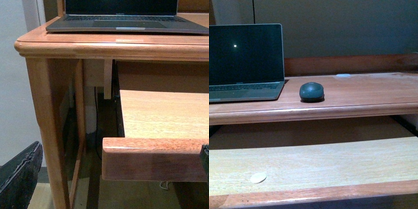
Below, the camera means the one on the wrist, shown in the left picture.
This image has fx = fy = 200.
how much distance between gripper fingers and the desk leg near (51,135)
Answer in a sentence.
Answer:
The separation between the fingertips and the desk leg near (51,135) measures 13.1 inches.
